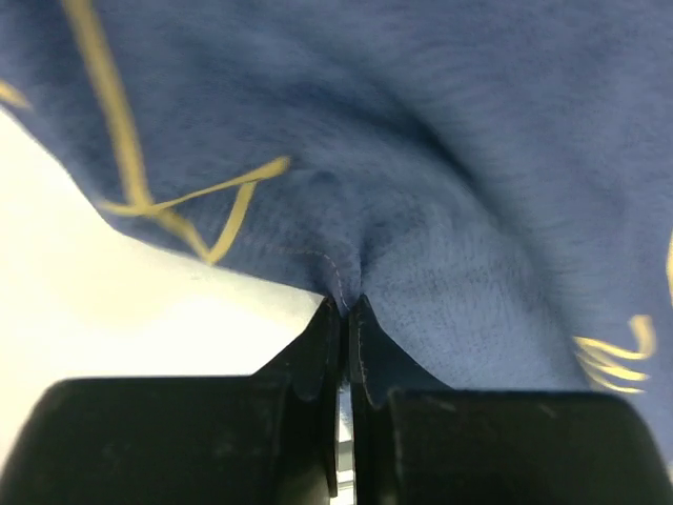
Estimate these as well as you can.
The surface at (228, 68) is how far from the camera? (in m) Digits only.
0.103

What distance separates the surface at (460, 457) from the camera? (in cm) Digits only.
3.0

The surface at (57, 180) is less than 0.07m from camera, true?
Nope.

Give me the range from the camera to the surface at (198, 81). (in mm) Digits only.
104

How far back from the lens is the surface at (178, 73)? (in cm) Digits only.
10.2

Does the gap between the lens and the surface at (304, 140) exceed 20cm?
Nope.

